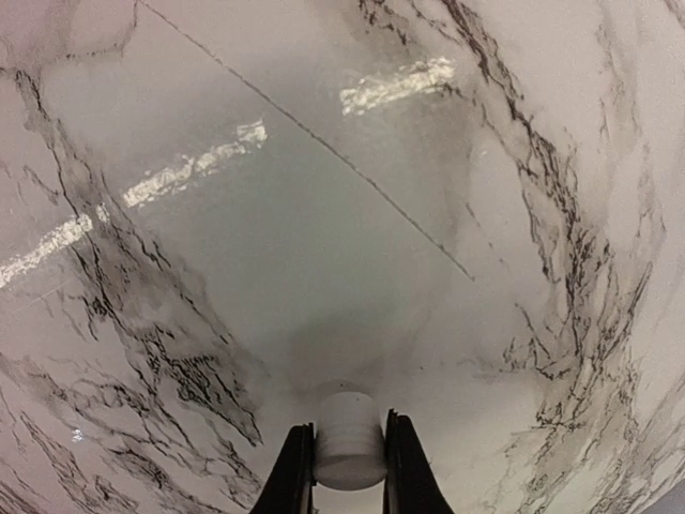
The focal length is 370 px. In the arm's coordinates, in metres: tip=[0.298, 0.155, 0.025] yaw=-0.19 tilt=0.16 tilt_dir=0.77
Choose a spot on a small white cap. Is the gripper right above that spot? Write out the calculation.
Small white cap: at (350, 437)
Where the gripper would land: (337, 441)
Offset right in the image ≈ 0.002 m
Offset up in the image ≈ 0.011 m
Image right, in the arm's axes = (cos(yaw), sin(yaw)) = (cos(-0.19), sin(-0.19)) = (0.982, -0.189)
Image up, in the arm's axes = (-sin(yaw), cos(yaw)) = (0.189, 0.982)
Move = offset right × image right + offset up × image up = 0.002 × (0.982, -0.189) + 0.011 × (0.189, 0.982) = (0.004, 0.010) m
Target = tip + move = (0.298, 0.155) + (0.004, 0.010) = (0.302, 0.165) m
Length of the move = √(0.004² + 0.010²) = 0.011 m
Lined up (within 0.02 m)? 0.011 < 0.02, so yes
